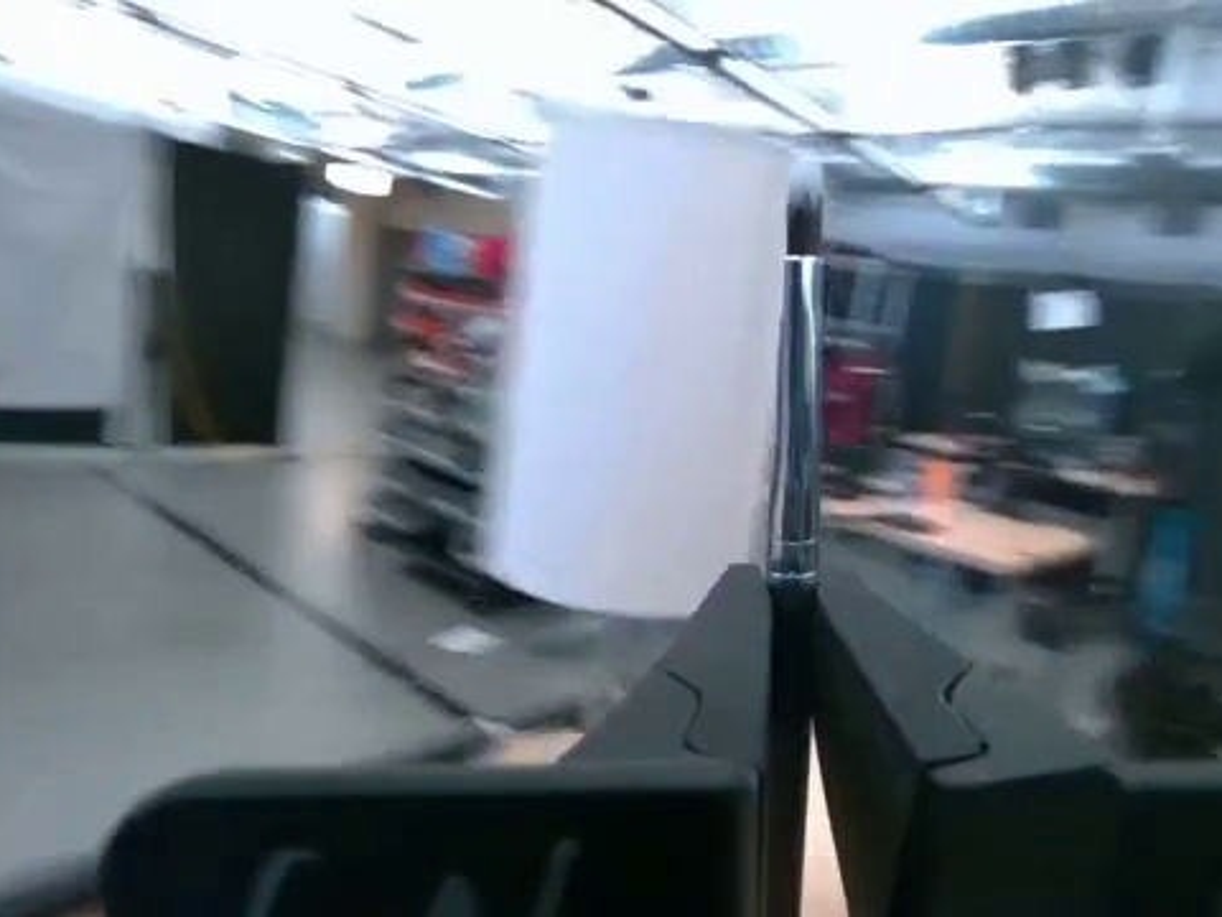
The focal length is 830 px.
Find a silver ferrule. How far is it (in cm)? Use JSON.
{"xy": [795, 469], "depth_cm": 10.3}
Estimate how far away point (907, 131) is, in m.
4.141
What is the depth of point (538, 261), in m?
0.418
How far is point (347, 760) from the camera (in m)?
2.075
